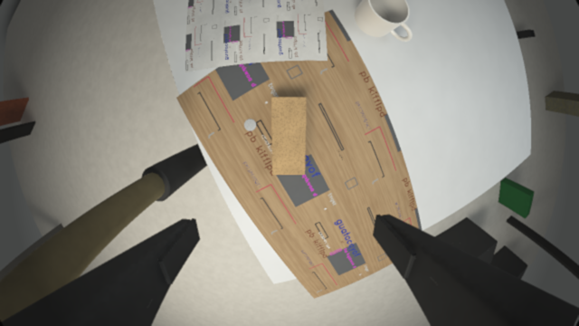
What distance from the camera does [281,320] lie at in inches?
60.32

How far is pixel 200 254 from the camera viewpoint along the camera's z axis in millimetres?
1304

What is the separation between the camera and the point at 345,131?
40.7 centimetres

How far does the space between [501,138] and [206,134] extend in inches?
34.30

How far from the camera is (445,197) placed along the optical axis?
0.456m

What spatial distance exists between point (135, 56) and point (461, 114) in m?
1.633

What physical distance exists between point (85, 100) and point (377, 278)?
9.042ft

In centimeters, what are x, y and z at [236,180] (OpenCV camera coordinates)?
(-11.5, 3.8, 43.3)

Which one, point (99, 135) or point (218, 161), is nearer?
point (218, 161)

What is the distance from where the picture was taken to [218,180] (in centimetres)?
43.4

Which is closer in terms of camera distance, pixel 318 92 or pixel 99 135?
pixel 318 92

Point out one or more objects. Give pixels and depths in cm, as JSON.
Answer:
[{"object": "box", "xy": [289, 135], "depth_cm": 38.0}, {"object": "coin", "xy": [250, 124], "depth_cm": 40.0}, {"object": "mug", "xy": [388, 13], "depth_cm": 32.5}]

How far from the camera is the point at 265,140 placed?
1.348 feet

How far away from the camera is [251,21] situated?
343 mm

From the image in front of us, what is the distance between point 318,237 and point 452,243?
1.419 metres

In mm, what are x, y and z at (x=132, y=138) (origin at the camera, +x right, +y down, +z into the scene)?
(-1034, -164, 1067)

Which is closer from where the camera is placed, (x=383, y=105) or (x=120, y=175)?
(x=383, y=105)

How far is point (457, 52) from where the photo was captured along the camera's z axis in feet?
1.145
